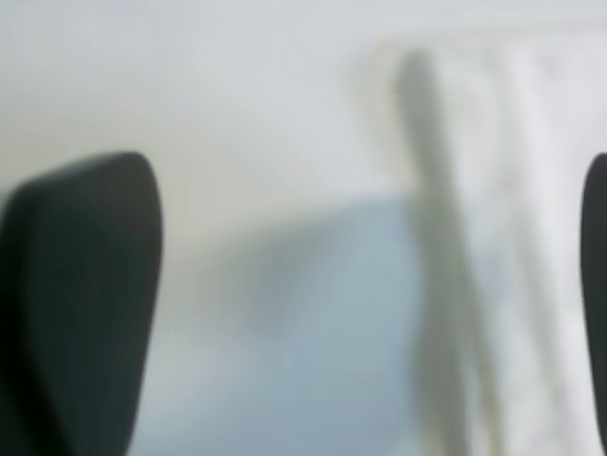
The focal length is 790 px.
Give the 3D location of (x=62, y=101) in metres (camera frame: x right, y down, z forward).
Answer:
(-0.044, -0.023, 0.153)

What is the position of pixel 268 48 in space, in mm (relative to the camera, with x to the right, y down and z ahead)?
(-6, -34, 152)

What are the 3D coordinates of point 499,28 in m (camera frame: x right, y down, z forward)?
(0.038, -0.039, 0.150)

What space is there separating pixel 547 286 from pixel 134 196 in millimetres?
77

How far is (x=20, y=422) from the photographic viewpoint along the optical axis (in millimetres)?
84

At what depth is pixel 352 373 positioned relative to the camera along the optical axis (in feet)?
0.46

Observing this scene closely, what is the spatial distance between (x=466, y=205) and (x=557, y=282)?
2.2cm

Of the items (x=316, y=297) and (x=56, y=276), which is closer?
(x=56, y=276)

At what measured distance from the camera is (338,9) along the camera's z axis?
152 mm

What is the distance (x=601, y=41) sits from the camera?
0.15 meters

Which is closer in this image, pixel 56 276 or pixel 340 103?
pixel 56 276

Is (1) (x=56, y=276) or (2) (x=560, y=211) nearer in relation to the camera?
(1) (x=56, y=276)

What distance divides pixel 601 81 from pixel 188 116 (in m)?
0.08

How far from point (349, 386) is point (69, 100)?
7.4 cm

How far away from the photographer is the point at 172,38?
153 mm

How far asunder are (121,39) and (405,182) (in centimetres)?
6.0

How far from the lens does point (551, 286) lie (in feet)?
0.46

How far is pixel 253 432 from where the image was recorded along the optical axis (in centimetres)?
14.1

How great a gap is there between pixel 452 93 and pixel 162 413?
8.0 centimetres

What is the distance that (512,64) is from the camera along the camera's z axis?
14.8 cm

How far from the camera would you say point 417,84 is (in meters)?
0.15
